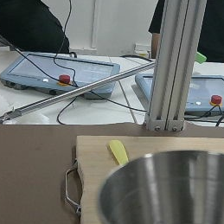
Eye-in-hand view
1. At what distance from the camera does the spot at pixel (36,120) appear?
Its depth is about 36.0 inches.
2. Compared with the spot at pixel (192,178), is the spot at pixel (72,201) farther from the camera? Answer yes or no.
yes
3. What distance is the spot at pixel (36,121) from the camera at?
Depth: 35.9 inches.
